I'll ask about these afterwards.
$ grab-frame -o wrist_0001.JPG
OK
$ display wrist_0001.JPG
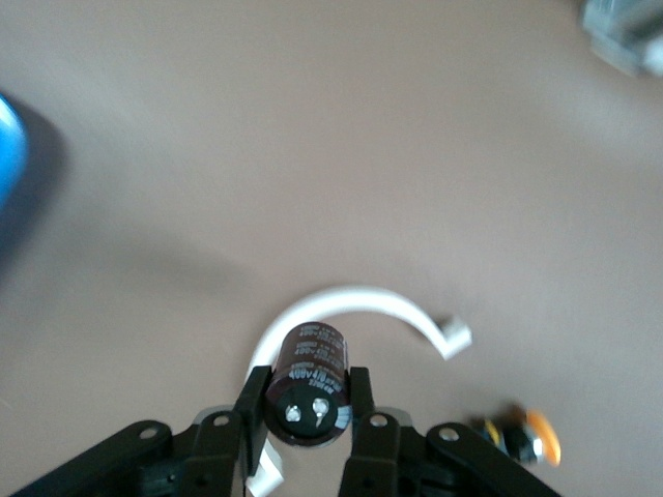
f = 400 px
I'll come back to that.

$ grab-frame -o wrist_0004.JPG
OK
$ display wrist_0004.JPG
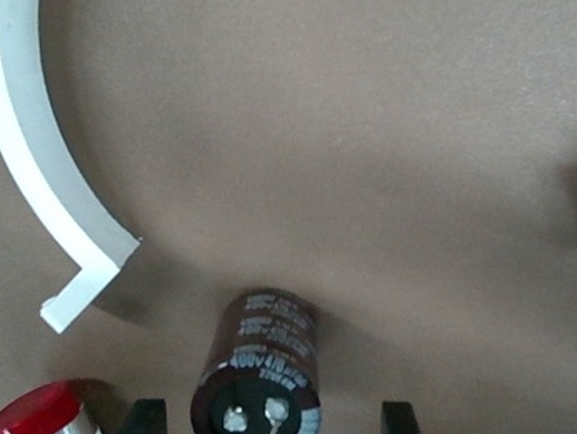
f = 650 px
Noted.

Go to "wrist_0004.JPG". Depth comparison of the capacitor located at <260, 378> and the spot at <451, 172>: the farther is the spot at <451, 172>.
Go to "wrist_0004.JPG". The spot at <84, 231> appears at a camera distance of 6 inches.
